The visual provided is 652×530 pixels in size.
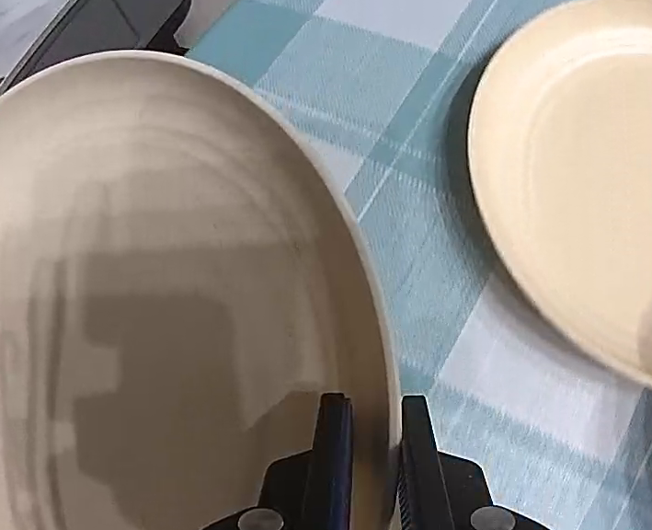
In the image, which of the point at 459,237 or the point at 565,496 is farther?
the point at 459,237

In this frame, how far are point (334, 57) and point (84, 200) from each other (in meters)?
0.161

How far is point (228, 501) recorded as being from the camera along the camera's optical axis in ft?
0.448

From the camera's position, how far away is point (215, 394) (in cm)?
14.4

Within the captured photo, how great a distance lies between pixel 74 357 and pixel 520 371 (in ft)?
0.516

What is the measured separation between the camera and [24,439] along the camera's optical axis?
0.526 ft

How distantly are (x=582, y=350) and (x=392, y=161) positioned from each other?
115 millimetres

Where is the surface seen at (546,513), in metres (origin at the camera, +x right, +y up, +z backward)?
(0.080, -0.091, -0.181)

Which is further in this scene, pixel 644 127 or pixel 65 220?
pixel 644 127

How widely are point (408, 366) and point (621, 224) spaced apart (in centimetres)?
10.7

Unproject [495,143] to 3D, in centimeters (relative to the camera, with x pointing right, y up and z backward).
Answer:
(6.9, 5.0, -22.1)

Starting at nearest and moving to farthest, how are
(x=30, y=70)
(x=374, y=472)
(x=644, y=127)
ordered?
(x=374, y=472)
(x=644, y=127)
(x=30, y=70)

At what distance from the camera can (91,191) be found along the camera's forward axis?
16.5 centimetres

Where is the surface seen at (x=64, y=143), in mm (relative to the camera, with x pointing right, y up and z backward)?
(-85, 39, -167)

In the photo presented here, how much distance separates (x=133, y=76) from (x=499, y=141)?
146mm

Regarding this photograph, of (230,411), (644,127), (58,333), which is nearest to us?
(230,411)

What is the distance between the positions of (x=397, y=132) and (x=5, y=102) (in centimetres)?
16.7

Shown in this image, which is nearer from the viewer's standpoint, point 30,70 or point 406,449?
point 406,449

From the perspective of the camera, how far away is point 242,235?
148mm

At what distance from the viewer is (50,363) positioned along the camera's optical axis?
162mm

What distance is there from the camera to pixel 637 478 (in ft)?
0.583

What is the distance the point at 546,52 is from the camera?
0.764 feet

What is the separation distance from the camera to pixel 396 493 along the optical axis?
0.374ft
